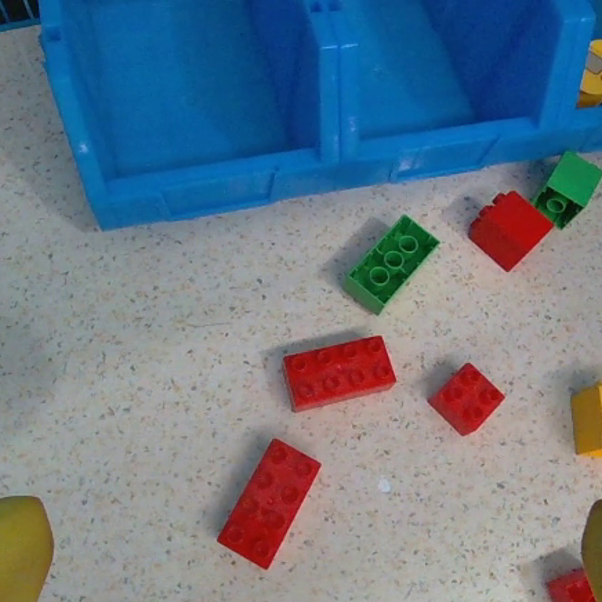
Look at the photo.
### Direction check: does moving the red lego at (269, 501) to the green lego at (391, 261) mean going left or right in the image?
right

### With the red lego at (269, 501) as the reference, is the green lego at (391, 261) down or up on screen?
up

